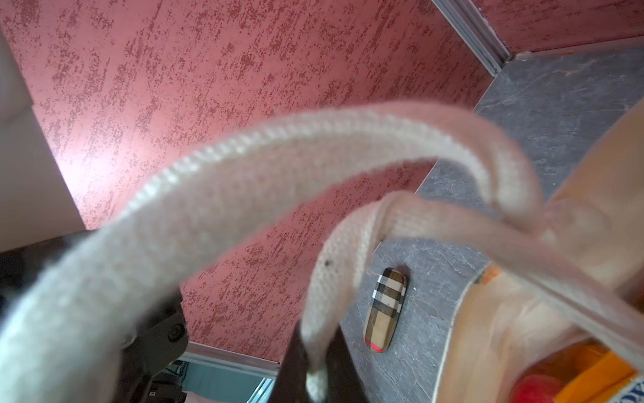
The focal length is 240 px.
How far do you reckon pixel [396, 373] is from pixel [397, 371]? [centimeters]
0.4 cm
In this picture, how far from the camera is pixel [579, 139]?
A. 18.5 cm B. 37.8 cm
B.
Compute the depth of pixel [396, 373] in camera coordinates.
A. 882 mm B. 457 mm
B.
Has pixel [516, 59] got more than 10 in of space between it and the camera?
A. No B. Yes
B.
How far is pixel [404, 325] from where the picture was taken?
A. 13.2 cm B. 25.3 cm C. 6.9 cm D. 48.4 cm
D.
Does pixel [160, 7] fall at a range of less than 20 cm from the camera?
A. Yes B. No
B.
